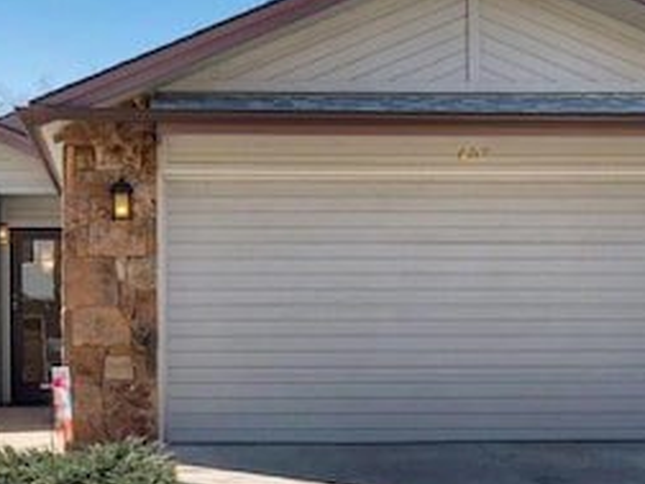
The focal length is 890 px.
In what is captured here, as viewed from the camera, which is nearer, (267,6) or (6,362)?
(267,6)

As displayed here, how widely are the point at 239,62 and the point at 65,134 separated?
1.59 meters

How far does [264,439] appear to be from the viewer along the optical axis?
25.0ft

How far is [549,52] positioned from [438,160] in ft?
4.21

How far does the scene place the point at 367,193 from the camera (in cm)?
800

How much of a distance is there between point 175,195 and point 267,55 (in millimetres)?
1408

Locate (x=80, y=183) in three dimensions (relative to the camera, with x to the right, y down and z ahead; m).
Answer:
(-1.99, -0.50, 7.25)

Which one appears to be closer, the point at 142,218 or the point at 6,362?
the point at 142,218

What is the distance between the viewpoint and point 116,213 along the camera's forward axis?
7.26m

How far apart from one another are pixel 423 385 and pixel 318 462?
53.0 inches

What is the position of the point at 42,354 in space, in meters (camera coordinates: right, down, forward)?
(-3.86, 1.53, 11.87)

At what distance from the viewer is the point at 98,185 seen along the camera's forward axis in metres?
7.29

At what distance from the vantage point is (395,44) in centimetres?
812

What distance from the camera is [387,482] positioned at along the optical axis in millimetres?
6507

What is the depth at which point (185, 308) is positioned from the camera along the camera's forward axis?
24.7 feet

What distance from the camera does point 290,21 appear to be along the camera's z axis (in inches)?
295

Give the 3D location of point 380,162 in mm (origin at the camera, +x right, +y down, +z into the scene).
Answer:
(442, -656, 7997)

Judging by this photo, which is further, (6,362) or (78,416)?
(6,362)

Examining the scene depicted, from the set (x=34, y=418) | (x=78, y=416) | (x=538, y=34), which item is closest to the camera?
(x=78, y=416)

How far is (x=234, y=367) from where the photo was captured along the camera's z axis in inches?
299

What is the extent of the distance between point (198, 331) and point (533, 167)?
3.16 metres

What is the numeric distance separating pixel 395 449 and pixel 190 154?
2.99m

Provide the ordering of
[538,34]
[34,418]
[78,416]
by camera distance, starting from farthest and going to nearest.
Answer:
1. [34,418]
2. [538,34]
3. [78,416]
